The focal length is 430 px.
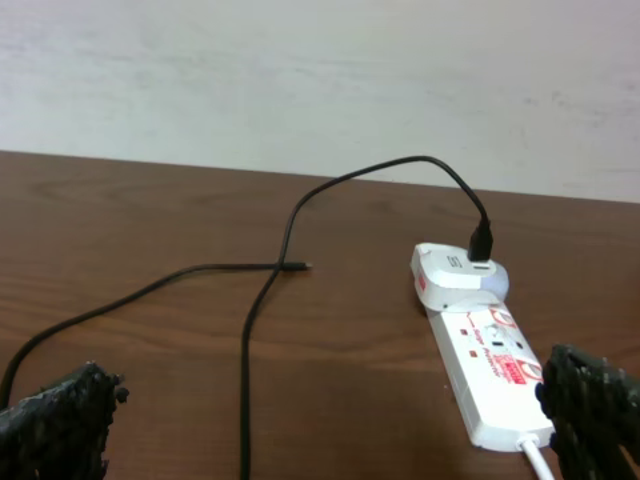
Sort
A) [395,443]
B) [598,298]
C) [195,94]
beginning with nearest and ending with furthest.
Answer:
[395,443]
[598,298]
[195,94]

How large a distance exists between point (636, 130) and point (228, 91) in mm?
536

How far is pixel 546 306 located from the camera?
1.299ft

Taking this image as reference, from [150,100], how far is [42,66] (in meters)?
0.141

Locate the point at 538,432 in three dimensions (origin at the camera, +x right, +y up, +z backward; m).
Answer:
(0.044, -0.039, -0.088)

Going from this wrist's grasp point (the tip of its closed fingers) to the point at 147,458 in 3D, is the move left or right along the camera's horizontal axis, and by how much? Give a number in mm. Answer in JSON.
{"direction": "left", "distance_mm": 97}

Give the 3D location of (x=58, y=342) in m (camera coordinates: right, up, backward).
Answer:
(-0.193, -0.075, -0.313)

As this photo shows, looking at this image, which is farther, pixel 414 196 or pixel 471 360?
pixel 414 196

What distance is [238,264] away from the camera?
0.410 meters

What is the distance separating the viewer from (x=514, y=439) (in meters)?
0.259

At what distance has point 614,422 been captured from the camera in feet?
0.230

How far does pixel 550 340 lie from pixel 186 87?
0.500 metres

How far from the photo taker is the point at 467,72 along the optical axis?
539 mm

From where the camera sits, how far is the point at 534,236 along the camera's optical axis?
1.663 feet

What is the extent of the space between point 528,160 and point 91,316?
1.825ft

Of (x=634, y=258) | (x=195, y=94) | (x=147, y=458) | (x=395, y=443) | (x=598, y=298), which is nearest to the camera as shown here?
(x=147, y=458)

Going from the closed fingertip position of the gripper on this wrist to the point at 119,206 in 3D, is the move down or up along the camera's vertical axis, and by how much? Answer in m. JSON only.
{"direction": "up", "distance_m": 0.073}

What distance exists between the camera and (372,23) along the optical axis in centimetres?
51.5

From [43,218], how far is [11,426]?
46.3 centimetres

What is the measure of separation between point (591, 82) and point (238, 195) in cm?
46.4

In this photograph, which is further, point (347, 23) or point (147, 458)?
point (347, 23)

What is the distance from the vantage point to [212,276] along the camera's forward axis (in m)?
0.394

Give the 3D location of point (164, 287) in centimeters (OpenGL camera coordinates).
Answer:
(-13.7, -4.2, -37.7)

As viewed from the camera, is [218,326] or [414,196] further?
[414,196]

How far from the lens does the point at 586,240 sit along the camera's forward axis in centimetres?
51.0

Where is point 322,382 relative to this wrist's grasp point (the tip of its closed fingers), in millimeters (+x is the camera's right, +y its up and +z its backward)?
(3, -65, -207)

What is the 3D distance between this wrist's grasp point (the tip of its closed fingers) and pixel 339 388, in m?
0.215
